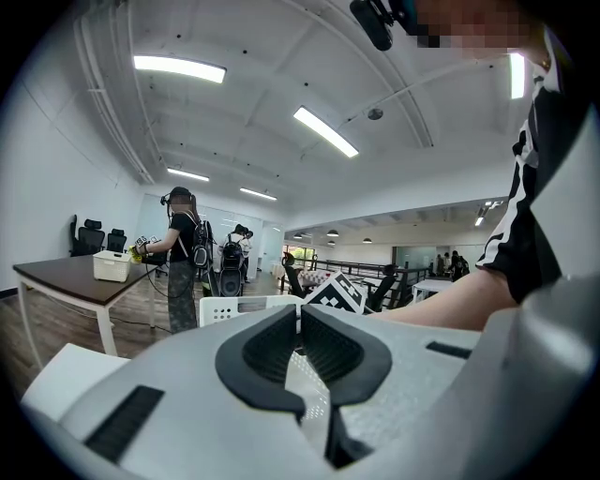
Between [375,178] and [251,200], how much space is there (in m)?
4.314

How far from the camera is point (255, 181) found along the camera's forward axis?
16.587ft

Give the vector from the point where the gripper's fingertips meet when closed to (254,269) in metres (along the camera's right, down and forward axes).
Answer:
(-1.711, 1.226, 5.172)

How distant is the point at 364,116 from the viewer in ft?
6.466

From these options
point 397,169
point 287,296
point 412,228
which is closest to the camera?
point 287,296

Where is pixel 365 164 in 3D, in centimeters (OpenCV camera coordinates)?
(172.1, -186.5, 322.4)

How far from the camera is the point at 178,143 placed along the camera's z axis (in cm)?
289.4

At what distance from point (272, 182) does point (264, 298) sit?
4928mm

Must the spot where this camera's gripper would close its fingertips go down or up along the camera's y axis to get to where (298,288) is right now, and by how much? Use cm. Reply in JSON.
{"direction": "down", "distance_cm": 59.5}

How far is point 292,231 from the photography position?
5.473 metres

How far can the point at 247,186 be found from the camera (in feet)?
16.561

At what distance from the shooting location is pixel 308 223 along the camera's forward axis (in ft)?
15.896

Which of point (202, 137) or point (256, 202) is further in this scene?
point (256, 202)

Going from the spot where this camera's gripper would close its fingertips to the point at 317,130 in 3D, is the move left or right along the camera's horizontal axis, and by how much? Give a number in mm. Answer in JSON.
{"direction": "right", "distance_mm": 252}

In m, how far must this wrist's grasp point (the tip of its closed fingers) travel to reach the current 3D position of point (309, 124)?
2.132

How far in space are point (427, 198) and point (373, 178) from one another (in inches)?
52.75

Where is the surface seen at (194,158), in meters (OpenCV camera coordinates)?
(-3.083, -2.314, 3.331)

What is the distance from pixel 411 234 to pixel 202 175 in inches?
303.54

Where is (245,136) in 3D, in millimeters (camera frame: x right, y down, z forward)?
(-1294, -2444, 2901)

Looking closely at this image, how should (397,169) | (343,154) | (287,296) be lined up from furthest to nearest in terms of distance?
(343,154) → (397,169) → (287,296)

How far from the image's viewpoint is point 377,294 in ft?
5.540

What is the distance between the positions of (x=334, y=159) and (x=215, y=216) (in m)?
4.317

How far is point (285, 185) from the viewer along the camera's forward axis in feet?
16.442

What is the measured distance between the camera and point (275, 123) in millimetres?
2498

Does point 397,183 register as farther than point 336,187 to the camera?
No

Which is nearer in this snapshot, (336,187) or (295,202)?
(336,187)

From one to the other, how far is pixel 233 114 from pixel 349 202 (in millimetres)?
3428
